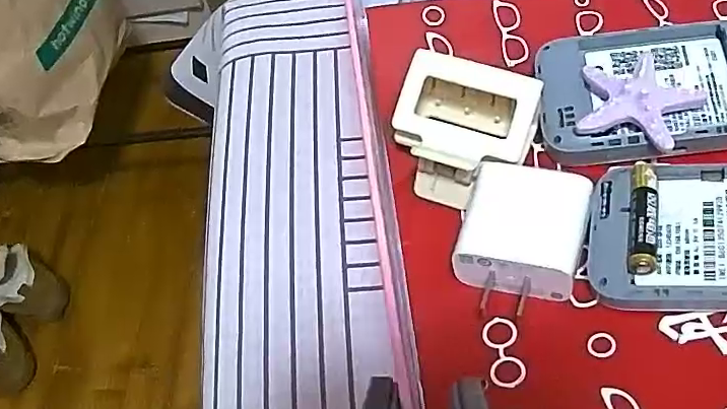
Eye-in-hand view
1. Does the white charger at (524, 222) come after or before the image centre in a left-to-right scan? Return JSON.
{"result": "after"}
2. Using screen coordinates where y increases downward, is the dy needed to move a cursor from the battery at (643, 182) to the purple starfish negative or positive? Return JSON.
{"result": "negative"}
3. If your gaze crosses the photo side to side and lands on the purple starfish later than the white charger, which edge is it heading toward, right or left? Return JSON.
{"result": "right"}
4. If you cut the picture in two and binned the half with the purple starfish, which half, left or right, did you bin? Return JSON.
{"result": "right"}
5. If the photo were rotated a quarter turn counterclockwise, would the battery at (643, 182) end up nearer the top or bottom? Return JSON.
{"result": "top"}
